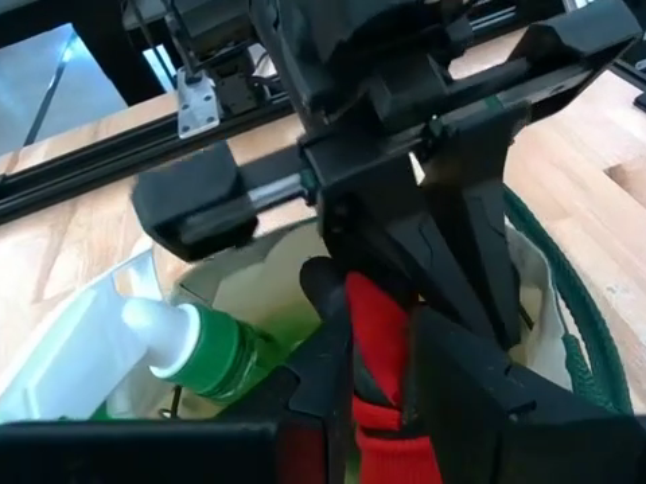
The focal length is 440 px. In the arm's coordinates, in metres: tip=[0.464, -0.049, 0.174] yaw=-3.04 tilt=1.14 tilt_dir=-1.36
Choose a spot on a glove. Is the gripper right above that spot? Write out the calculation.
Glove: at (393, 442)
Spot straight below the gripper: (402, 400)
Error right in the picture ≈ -0.005 m
Error up in the picture ≈ -0.012 m
Picture right, in the arm's axes = (cos(yaw), sin(yaw)) = (cos(-3.04), sin(-3.04)) = (-0.995, -0.101)
Picture up, in the arm's axes = (-sin(yaw), cos(yaw)) = (0.101, -0.995)
Move = error right × picture right + error up × picture up = -0.005 × (-0.995, -0.101) + (-0.012) × (0.101, -0.995) = (0.004, 0.012) m
New position = tip + move = (0.464, -0.049) + (0.004, 0.012) = (0.468, -0.037) m
Length of the move = √(0.004² + 0.012²) = 0.013 m
Lined up (within 0.02 m)? 0.013 < 0.02, so yes
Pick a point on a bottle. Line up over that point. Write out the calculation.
Bottle: at (214, 355)
Spot straight below the gripper: (402, 400)
Error right in the picture ≈ -0.063 m
Error up in the picture ≈ 0.016 m
Picture right, in the arm's axes = (cos(yaw), sin(yaw)) = (cos(-3.04), sin(-3.04)) = (-0.995, -0.101)
Picture up, in the arm's axes = (-sin(yaw), cos(yaw)) = (0.101, -0.995)
Move = error right × picture right + error up × picture up = -0.063 × (-0.995, -0.101) + 0.016 × (0.101, -0.995) = (0.064, -0.010) m
New position = tip + move = (0.464, -0.049) + (0.064, -0.010) = (0.528, -0.059) m
Length of the move = √(0.064² + (-0.010)²) = 0.065 m
Already lined up (within 0.02 m)? 0.065 ≥ 0.02, so no
